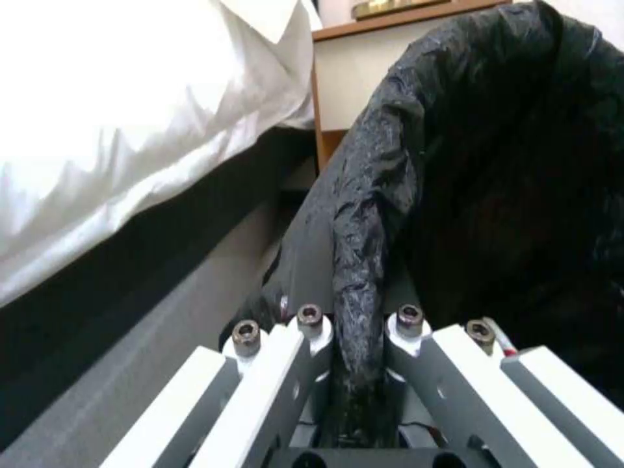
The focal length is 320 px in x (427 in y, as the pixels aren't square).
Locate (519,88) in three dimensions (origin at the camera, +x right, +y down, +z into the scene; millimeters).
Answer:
(113, -62, 174)

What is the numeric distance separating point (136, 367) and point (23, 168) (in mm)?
236

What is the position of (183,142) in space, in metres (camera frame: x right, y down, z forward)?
(-0.169, -0.094, 0.415)

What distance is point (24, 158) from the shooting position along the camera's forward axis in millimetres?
255

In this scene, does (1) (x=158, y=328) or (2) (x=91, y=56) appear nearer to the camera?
(2) (x=91, y=56)

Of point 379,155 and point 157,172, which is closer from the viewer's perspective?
point 379,155

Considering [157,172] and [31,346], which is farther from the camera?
[157,172]

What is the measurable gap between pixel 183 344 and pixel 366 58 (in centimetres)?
53.9

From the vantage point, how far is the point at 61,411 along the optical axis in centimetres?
34.2

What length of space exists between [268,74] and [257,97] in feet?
0.144

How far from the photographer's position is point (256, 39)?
1.724ft

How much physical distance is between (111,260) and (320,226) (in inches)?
13.99

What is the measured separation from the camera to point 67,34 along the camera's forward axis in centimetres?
29.4

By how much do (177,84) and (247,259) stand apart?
43.8 centimetres

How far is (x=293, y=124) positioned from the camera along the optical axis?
0.735 meters

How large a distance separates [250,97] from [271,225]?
479 mm

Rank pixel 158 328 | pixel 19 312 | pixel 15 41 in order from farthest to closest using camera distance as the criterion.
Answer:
1. pixel 158 328
2. pixel 19 312
3. pixel 15 41

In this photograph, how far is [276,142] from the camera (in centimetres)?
71.9

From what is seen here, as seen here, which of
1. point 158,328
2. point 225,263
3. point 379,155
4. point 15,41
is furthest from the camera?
point 225,263

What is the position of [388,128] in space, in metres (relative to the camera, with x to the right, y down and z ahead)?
(0.031, -0.034, 0.134)

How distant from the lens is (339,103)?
715 millimetres

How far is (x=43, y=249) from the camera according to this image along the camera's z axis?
0.278 meters

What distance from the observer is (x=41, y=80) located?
0.887 ft
